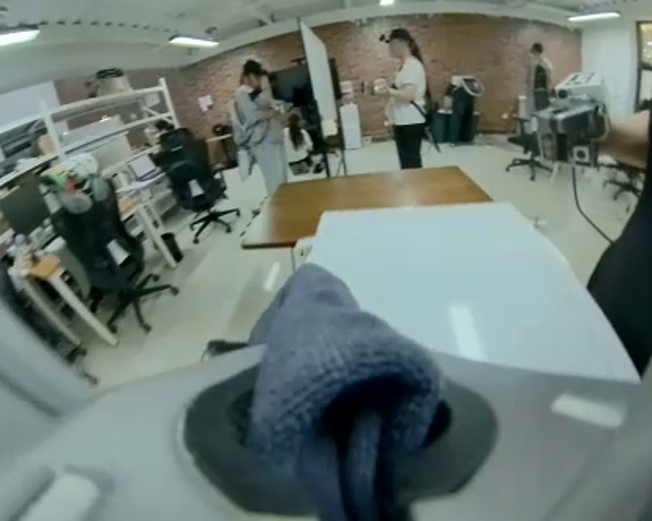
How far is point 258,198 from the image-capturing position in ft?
9.946

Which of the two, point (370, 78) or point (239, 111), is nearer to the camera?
point (239, 111)

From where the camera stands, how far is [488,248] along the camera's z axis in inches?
9.71

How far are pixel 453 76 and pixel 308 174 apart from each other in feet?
10.899

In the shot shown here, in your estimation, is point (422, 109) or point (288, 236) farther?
point (422, 109)

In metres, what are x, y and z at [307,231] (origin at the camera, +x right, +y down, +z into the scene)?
(-0.069, -0.106, 0.865)

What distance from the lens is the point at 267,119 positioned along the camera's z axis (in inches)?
75.28

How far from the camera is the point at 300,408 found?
0.230 ft

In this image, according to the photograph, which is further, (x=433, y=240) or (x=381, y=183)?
(x=381, y=183)

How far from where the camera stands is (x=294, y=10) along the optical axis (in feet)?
9.223

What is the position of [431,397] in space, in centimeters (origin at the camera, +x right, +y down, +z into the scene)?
(3.5, 4.6, 7.2)

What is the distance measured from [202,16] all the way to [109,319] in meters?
4.378

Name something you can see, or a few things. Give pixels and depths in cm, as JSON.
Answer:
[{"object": "bunched cloth", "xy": [337, 373], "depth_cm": 6.9}]

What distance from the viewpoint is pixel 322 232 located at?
1.087 feet

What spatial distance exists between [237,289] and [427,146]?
12.431 ft

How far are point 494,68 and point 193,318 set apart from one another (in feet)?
19.253

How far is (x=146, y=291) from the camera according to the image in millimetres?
1652

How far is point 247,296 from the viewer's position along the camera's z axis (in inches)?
66.13
